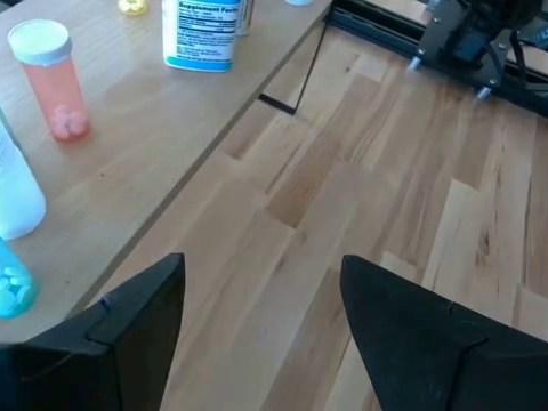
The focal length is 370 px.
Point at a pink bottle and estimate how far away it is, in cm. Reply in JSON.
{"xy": [40, 39], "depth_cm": 16.9}
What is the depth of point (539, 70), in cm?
54.2
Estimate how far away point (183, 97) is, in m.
0.244
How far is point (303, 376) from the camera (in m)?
0.300
